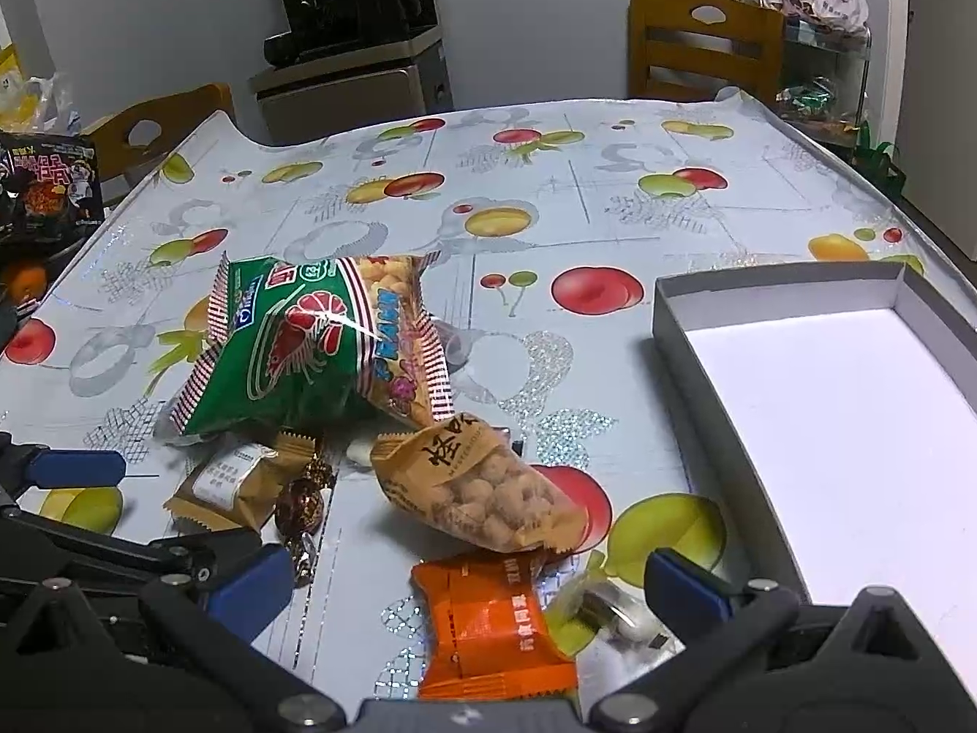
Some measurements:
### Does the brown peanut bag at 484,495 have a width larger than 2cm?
Yes

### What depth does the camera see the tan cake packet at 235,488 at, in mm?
237mm

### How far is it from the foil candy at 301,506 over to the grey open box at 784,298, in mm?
291mm

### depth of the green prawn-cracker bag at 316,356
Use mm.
232mm

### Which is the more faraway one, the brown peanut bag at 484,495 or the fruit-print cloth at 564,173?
The fruit-print cloth

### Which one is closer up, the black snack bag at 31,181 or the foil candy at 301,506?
The foil candy

